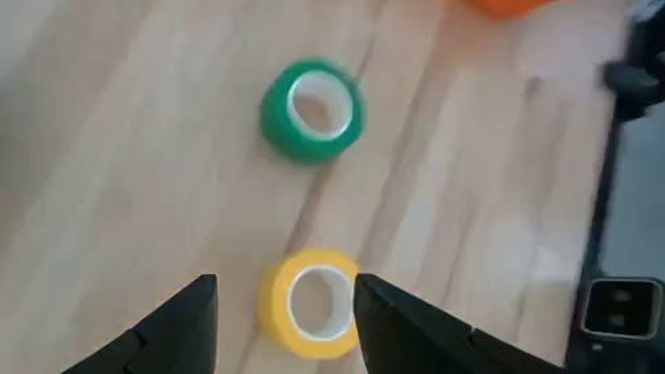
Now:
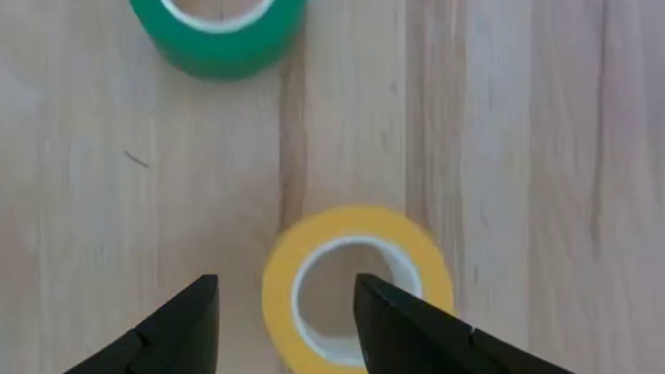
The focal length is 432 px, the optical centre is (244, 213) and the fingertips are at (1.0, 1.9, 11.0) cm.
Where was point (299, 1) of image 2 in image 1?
[347, 143]
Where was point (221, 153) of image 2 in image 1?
[269, 199]
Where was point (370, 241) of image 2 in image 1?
[333, 269]
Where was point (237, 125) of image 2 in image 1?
[283, 189]
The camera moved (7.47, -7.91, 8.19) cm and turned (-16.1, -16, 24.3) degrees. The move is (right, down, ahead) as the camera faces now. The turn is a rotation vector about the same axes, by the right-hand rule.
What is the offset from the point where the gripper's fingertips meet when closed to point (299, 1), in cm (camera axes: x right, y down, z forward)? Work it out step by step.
Same point in image 1: (347, 143)
Lens distortion: small
Without the rotation = (347, 143) rotated by (16.1, 16, -24.3) degrees = (426, -80)
Parallax in x = 426 - 299 = 127 px
Pixels from centre = 426 - 244 = 182 px
Depth = (focal length * move right - pixels from centre * move ahead) / parallax = (432 * 7.47 - 182 * 8.19) / 127 = (3227.04 - 1490.58) / 127 = 1736.46 / 127 = 13.7 cm
Right of the camera = (x - centre x) * depth / focal length = (299 - 244) * 13.7 / 432 = 1.7 cm
Down from the camera = (y - centre y) * depth / focal length = (1 - 213) * 13.7 / 432 = -6.7 cm
Offset = (right, down, depth) - fingertips = (1.7, -6.7, 13.7) - (1.0, 1.9, 11.0) = (0.7, -8.6, 2.7) cm
Between the fingers? no
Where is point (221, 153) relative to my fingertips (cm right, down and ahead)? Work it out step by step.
Same point in image 1: (269, 199)
Lens distortion: small
Without the rotation = (269, 199) rotated by (16.1, 16, -24.3) degrees = (361, 34)
Parallax in x = 361 - 221 = 140 px
Pixels from centre = 361 - 244 = 117 px
Depth = (focal length * move right - pixels from centre * move ahead) / parallax = (432 * 7.47 - 117 * 8.19) / 140 = (3227.04 - 958.23) / 140 = 2268.81 / 140 = 16.2 cm
Right of the camera = (x - centre x) * depth / focal length = (221 - 244) * 16.2 / 432 = -0.9 cm
Down from the camera = (y - centre y) * depth / focal length = (153 - 213) * 16.2 / 432 = -2.2 cm
Offset = (right, down, depth) - fingertips = (-0.9, -2.2, 16.2) - (1.0, 1.9, 11.0) = (-1.9, -4.1, 5.2) cm
Between the fingers? no
